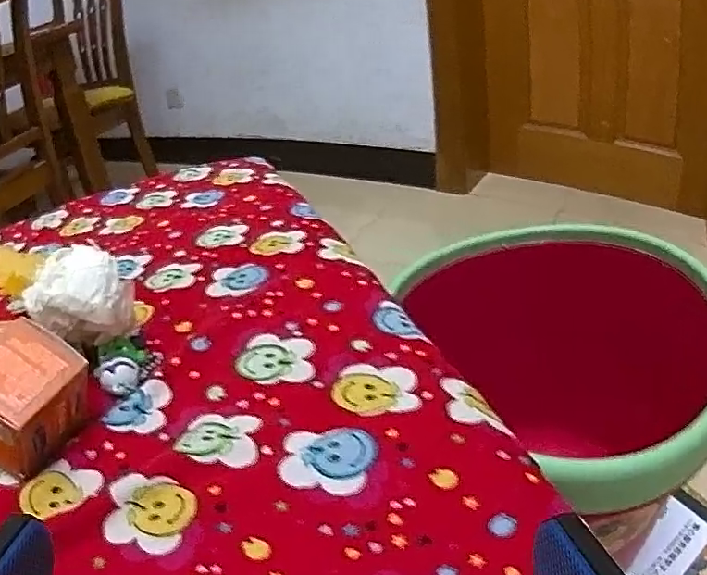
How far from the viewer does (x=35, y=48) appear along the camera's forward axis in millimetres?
1236

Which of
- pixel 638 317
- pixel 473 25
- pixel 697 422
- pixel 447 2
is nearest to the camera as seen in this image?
pixel 697 422

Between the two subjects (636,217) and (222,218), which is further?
(636,217)

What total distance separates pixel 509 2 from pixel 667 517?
5.217ft

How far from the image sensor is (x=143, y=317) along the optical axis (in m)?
0.322

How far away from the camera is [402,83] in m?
1.721

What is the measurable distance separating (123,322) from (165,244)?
15.1 cm

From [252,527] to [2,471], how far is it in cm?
13.1

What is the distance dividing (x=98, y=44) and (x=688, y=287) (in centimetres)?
194.7

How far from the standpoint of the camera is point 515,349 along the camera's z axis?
482 mm

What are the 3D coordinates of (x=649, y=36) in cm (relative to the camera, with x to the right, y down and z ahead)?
(88.2, -75.9, 142.0)

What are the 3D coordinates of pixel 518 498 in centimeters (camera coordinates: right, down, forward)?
(6.1, 7.4, 19.1)

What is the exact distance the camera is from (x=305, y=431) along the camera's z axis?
0.235 metres

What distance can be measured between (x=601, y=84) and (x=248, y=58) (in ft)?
3.926

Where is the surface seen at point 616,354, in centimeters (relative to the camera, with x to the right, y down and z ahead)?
(22.2, 5.0, 44.2)

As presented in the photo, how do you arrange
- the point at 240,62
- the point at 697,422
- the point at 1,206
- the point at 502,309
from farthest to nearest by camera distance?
the point at 240,62, the point at 1,206, the point at 502,309, the point at 697,422

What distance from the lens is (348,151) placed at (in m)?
1.937

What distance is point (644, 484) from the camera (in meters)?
0.248

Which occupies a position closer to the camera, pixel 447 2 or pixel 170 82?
pixel 447 2

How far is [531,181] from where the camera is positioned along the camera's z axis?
6.091ft

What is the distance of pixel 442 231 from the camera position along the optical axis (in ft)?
5.264

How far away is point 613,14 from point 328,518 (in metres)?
1.737

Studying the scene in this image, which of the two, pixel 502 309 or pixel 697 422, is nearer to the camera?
pixel 697 422
